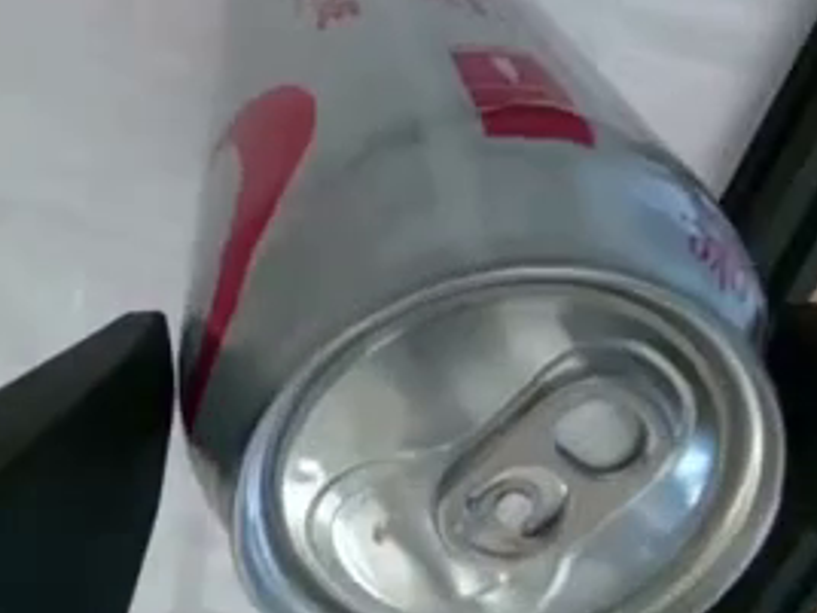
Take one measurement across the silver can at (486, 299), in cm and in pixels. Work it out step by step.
Physical size ≈ 5.7 cm
Edges: (185, 341), (750, 263)
Size in the image = √((750 - 185)² + (341 - 263)²) = 570 px
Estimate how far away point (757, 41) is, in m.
0.219
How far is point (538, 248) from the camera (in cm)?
8.7
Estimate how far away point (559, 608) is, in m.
0.101
